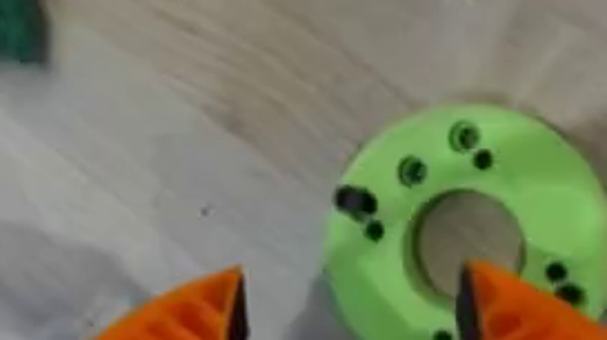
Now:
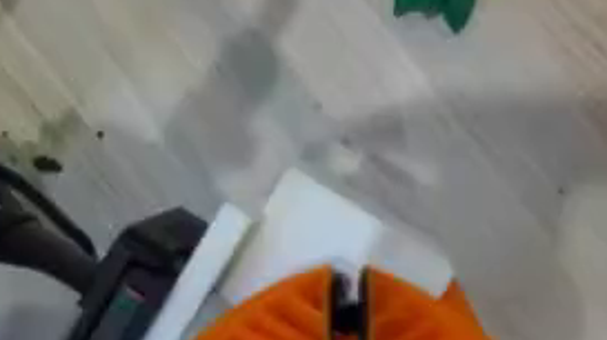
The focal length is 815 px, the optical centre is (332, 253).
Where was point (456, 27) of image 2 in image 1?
[37, 60]
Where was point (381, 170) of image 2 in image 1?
[13, 242]
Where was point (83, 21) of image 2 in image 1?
out of view
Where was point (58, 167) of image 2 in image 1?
out of view
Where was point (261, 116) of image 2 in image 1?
out of view
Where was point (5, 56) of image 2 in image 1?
out of view
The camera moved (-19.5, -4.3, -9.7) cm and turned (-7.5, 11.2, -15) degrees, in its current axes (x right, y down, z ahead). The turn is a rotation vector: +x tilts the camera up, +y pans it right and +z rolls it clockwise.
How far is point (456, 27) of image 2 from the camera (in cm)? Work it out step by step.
Match in image 1: (37, 60)
Lens distortion: small
Corrected for the turn = (37, 60) rotated by (7.5, -11.2, 15) degrees = (-92, -185)
Parallax in x = -92 - 456 = -548 px
Pixels from centre = -92 - 332 = -424 px
Depth = (focal length * move right - pixels from centre * move ahead) / parallax = (815 * (-19.5) - (-424) * (-9.7)) / (-548) = (-15892.5 - 4112.8) / (-548) = -20005.3 / (-548) = 36.5 cm
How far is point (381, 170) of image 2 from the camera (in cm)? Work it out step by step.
Match in image 1: (13, 242)
Lens distortion: small
Corrected for the turn = (13, 242) rotated by (7.5, -11.2, 15) degrees = (-164, 13)
Parallax in x = -164 - 381 = -545 px
Pixels from centre = -164 - 332 = -496 px
Depth = (focal length * move right - pixels from centre * move ahead) / parallax = (815 * (-19.5) - (-496) * (-9.7)) / (-545) = (-15892.5 - 4811.2) / (-545) = -20703.7 / (-545) = 38.0 cm
